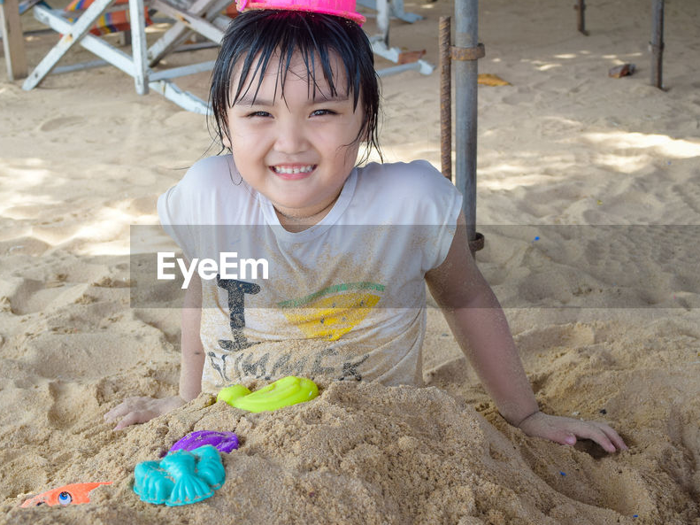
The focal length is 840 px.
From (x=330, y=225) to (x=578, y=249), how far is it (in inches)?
70.3

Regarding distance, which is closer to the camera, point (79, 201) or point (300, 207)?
point (300, 207)

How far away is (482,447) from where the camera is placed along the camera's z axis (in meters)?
1.48

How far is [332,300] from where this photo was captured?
1.74 meters

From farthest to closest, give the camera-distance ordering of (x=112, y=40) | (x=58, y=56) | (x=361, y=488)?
(x=112, y=40) → (x=58, y=56) → (x=361, y=488)

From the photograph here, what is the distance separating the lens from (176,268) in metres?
3.10

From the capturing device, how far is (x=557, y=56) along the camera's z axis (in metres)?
6.60

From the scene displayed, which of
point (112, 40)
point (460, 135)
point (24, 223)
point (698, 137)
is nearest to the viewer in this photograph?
point (460, 135)

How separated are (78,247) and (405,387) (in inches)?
81.6

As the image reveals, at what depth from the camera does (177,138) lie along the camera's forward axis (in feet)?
15.7

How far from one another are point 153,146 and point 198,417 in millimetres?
3399

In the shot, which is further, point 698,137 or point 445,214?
point 698,137

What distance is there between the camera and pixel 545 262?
121 inches

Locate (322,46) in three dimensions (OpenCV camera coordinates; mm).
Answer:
(-49, -380, 1478)

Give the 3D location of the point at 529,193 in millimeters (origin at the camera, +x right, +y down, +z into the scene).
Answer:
(816, -315, 3878)

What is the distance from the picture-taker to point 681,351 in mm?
2240

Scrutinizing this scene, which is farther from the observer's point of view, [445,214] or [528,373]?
[528,373]

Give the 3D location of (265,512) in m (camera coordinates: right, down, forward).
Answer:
(-0.12, 0.35, 1.18)

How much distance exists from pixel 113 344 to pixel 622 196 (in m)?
2.37

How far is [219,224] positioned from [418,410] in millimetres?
563

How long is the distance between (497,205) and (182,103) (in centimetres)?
253

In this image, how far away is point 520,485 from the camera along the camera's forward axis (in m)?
1.47

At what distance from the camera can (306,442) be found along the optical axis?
130cm
